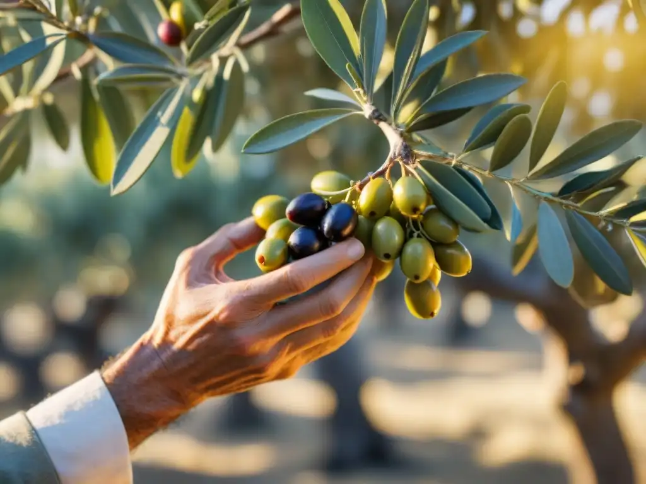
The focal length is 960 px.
Find the depth of the olive seen at (417, 259).

Somewhere near 53.9 cm.

gripper aperture needed for the olive seen at (417, 259)?

Probably around 2.0 cm.

How long is the olive leaf seen at (293, 128) at its longest point?

7.1 cm.

Compute the real length of the cluster of olives seen at (375, 227).

Roughly 12.7 cm at its longest.

